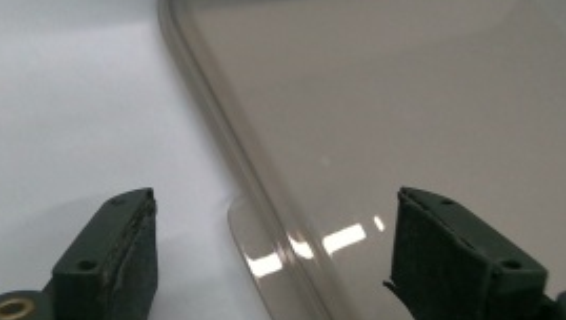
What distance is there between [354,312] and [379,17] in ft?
0.40

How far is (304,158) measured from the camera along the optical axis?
0.14 meters

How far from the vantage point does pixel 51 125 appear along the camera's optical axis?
0.12 m

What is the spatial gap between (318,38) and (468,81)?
0.197 ft

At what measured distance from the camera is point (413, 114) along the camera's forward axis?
0.17m

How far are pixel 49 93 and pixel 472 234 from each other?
0.380 feet

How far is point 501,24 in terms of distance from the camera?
214 mm

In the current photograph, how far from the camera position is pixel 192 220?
119 mm

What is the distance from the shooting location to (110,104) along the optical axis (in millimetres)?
132

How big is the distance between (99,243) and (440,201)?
0.07 m

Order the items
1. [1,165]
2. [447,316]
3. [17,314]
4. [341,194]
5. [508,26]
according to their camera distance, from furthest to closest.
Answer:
1. [508,26]
2. [341,194]
3. [1,165]
4. [447,316]
5. [17,314]

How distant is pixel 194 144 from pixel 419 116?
81 millimetres

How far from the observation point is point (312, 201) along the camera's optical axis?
134mm

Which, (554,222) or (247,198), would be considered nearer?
(247,198)

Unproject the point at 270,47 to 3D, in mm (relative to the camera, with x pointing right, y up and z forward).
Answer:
(-5, 39, 165)

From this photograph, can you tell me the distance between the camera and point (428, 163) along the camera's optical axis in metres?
0.15

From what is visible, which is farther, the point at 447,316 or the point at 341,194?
the point at 341,194

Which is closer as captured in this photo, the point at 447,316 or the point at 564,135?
the point at 447,316

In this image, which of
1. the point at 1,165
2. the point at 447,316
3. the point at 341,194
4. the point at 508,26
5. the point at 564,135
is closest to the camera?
the point at 447,316

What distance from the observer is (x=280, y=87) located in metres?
0.16

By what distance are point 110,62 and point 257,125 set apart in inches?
1.99

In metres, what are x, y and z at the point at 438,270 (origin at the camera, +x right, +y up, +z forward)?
(0.028, -0.020, 0.085)

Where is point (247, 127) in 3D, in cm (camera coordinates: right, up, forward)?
(-1.1, 1.0, 14.2)
